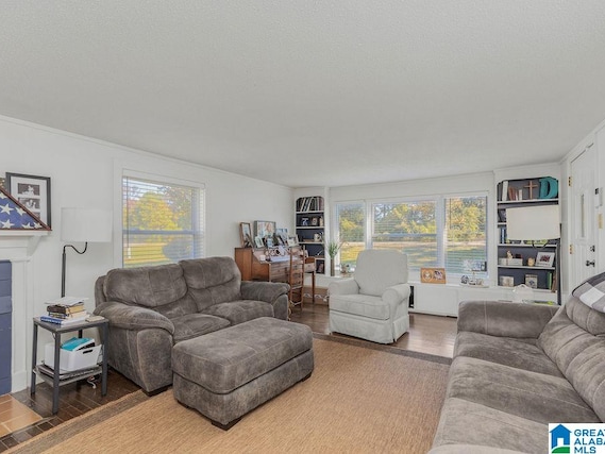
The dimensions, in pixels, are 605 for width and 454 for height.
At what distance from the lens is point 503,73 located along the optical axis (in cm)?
205

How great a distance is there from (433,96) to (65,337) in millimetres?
3717

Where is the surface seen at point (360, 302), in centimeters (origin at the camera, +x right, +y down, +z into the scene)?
(68, 89, 395)

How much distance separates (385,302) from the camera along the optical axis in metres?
3.83

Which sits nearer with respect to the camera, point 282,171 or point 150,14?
point 150,14

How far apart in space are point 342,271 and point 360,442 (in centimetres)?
423

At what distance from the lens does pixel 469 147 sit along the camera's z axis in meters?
3.76

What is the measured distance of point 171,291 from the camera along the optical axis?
344cm

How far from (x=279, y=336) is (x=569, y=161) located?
13.5 ft

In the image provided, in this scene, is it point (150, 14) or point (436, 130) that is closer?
point (150, 14)

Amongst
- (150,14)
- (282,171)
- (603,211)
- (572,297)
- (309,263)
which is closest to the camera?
(150,14)

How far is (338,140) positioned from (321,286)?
3.48 meters

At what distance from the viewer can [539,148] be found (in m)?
3.88

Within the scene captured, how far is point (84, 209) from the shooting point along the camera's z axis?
2712mm

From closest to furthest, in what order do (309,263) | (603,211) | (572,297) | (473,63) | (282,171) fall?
(473,63), (572,297), (603,211), (282,171), (309,263)

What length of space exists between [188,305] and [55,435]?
164cm

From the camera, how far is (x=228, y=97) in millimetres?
2330

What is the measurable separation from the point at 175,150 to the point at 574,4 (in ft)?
11.3

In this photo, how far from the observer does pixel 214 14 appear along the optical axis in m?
1.45

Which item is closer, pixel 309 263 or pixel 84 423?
pixel 84 423

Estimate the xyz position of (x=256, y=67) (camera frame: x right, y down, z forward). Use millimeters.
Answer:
(-269, -928, 1926)

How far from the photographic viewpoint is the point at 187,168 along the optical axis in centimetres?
432

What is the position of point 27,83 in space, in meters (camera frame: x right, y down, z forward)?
(-1.77, -0.92, 2.06)
